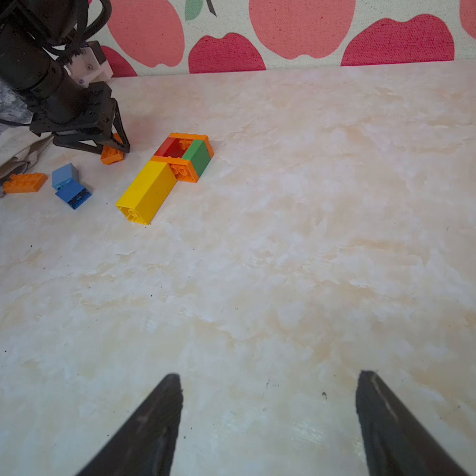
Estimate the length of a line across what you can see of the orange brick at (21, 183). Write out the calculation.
Actual span ≈ 7.0 cm
Edge pixels: (3, 184), (45, 182)
Span in pixels = √((45 − 3)² + (184 − 182)²) = 42 px
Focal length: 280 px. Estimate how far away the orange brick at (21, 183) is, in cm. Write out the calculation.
Depth = focal length × actual span / span in pixels = 280 × 7.0 / 42 = 46.7 cm
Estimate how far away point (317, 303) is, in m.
0.259
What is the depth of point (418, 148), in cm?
34.6
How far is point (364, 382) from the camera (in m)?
0.094
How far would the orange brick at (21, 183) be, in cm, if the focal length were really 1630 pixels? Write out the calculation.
Depth = focal length × actual span / span in pixels = 1630 × 7.0 / 42 = 271.7 cm
